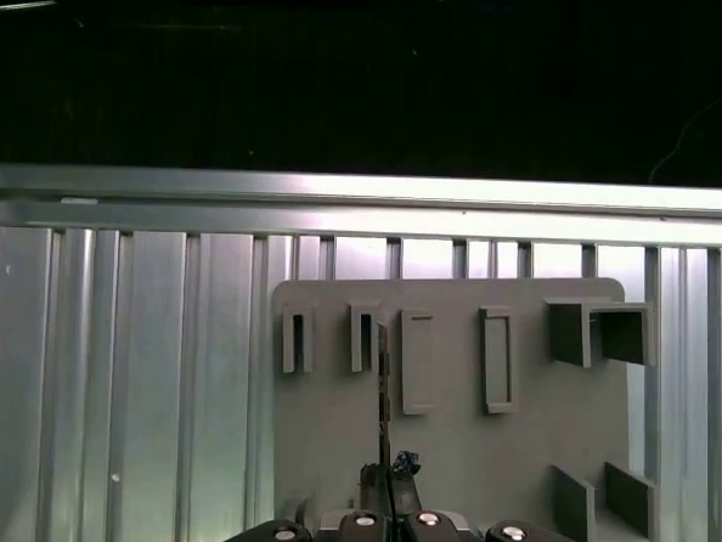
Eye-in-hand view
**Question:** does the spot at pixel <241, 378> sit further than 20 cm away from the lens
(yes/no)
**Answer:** Yes.

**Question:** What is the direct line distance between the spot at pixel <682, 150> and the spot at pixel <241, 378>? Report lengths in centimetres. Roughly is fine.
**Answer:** Approximately 124 cm.

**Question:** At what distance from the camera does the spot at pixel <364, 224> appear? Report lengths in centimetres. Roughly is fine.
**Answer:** Approximately 29 cm.

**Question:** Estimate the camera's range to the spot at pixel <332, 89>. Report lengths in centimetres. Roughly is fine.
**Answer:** Approximately 110 cm.

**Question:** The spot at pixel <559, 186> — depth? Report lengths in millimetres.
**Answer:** Approximately 294 mm.

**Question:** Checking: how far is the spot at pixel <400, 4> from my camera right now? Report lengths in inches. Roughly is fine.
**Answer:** Approximately 44 in.

